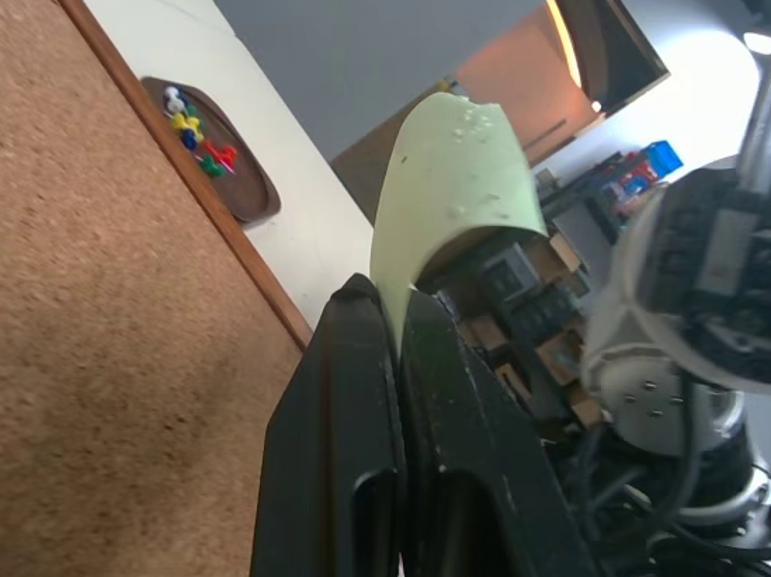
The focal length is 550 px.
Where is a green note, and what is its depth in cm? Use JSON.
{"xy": [455, 200], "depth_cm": 7.8}
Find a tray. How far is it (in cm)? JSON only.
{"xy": [232, 177], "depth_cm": 30.5}
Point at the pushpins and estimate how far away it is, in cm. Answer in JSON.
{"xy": [190, 139], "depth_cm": 26.7}
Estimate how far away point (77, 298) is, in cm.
14.5
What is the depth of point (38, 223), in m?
0.15
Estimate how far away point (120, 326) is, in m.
0.15
